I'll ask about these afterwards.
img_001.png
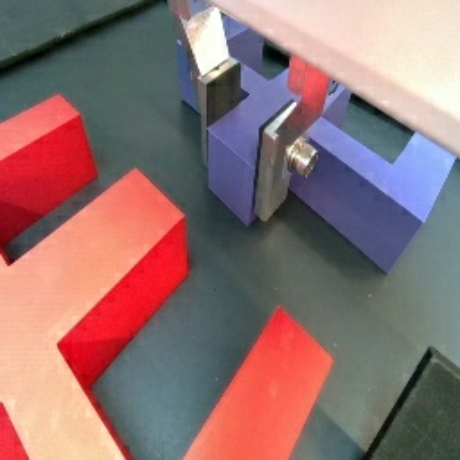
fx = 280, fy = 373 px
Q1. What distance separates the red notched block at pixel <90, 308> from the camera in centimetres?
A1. 8.7

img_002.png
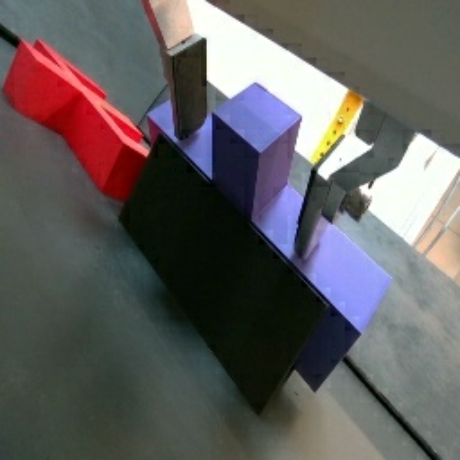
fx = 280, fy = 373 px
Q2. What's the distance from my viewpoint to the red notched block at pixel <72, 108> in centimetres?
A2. 21.3

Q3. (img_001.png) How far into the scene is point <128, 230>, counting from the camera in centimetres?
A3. 10.2

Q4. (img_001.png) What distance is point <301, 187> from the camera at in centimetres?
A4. 15.3

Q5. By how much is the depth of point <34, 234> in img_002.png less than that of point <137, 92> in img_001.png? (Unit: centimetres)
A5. 9.2

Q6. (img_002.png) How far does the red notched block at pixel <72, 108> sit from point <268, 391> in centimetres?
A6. 20.3

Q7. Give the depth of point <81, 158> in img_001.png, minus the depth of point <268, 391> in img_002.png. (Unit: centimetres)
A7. 2.0

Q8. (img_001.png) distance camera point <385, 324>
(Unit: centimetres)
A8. 12.3

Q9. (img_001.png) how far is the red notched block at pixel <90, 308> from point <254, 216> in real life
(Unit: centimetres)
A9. 8.6

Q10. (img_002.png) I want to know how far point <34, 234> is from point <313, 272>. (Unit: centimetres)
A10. 11.9

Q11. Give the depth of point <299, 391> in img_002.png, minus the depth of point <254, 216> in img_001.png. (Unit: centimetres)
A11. 3.1

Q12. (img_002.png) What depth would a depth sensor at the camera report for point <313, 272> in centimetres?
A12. 13.1

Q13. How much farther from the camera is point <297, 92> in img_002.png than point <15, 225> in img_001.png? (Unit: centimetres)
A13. 52.6

